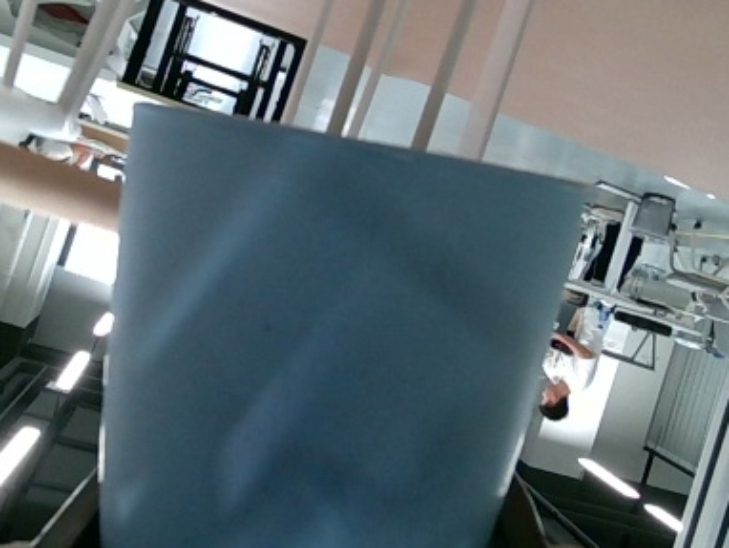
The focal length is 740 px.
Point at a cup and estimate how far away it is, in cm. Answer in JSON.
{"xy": [327, 392], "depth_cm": 10.1}
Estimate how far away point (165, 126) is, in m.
0.100
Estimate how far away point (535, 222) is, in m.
0.103
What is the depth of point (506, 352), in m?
0.107
